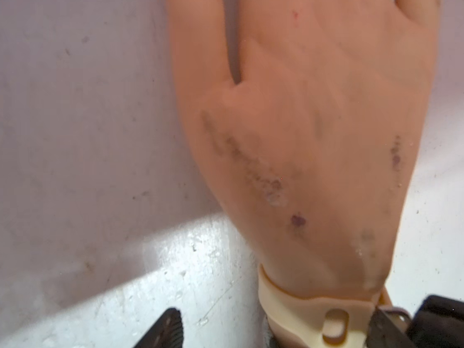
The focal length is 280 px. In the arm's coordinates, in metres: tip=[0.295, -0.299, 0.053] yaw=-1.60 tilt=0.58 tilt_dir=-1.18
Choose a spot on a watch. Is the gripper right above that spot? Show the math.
Watch: at (314, 321)
Where the gripper would land: (225, 267)
Error right in the image ≈ 0.021 m
Error up in the image ≈ -0.008 m
Image right, in the arm's axes = (cos(yaw), sin(yaw)) = (cos(-1.60), sin(-1.60)) = (-0.029, -1.000)
Image up, in the arm's axes = (-sin(yaw), cos(yaw)) = (1.000, -0.029)
Move = error right · image right + error up · image up = 0.021 · (-0.029, -1.000) + (-0.008) · (1.000, -0.029) = (-0.009, -0.021) m
Goal = tip + move = (0.295, -0.299) + (-0.009, -0.021) = (0.286, -0.320) m
Distance to move = √((-0.009)² + (-0.021)²) = 0.023 m
Lined up (within 0.02 m)? 0.023 ≥ 0.02, so no
